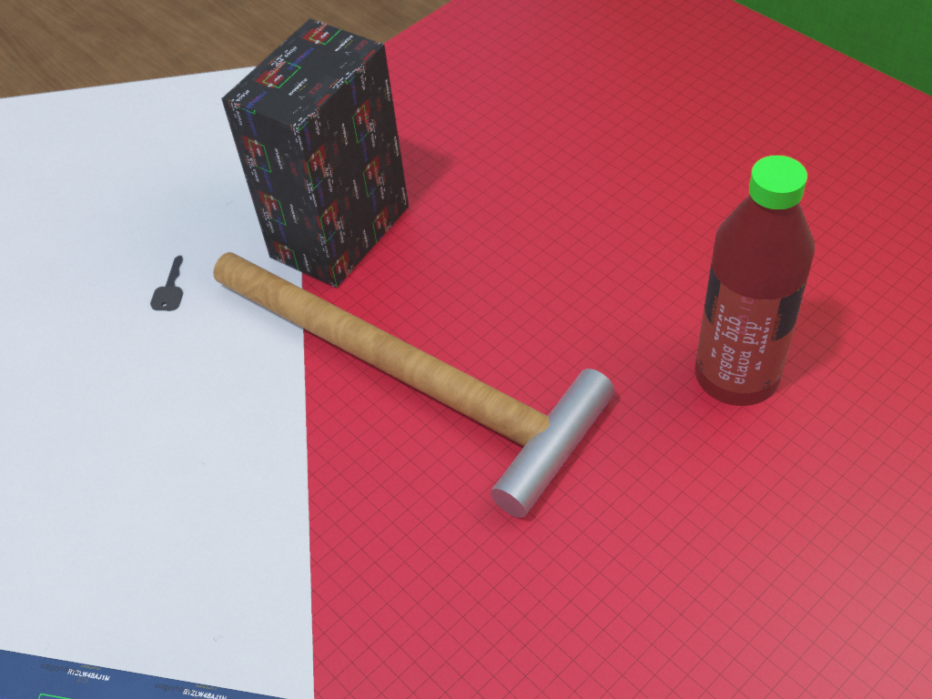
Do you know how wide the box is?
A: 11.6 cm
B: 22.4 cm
A
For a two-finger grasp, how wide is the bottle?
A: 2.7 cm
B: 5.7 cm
B
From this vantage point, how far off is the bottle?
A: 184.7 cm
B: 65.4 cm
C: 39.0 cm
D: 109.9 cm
B
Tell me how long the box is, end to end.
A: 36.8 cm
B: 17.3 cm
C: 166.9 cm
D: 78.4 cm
B
